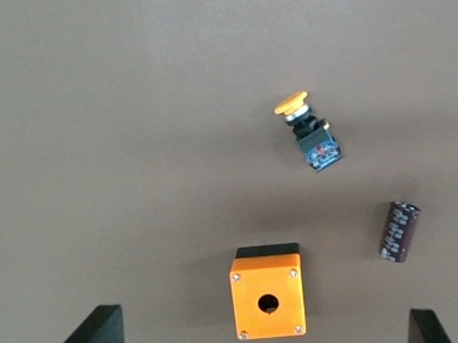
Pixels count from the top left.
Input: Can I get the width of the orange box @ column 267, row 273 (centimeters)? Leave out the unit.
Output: 7.2
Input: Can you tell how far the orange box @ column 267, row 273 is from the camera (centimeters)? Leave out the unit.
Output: 49.2
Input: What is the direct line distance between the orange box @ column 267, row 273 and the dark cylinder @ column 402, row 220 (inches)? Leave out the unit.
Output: 6.0
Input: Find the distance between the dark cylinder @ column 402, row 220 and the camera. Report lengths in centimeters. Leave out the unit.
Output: 52.1
